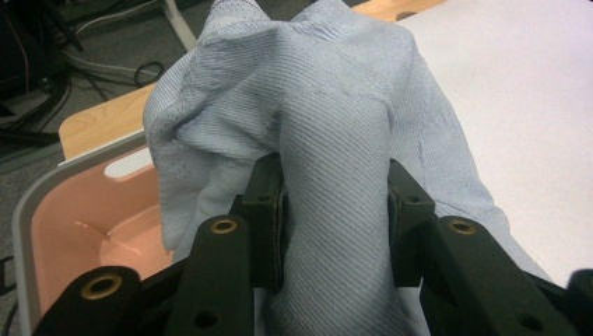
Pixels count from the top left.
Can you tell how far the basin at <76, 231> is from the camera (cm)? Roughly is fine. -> ~25 cm.
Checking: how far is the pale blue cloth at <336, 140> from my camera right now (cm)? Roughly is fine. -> ~8 cm.
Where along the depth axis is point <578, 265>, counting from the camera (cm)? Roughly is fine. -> ~27 cm.
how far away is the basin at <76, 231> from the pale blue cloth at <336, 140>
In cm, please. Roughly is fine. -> ~27 cm.
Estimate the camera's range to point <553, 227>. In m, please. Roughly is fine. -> ~0.29 m.
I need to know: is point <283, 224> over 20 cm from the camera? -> No.
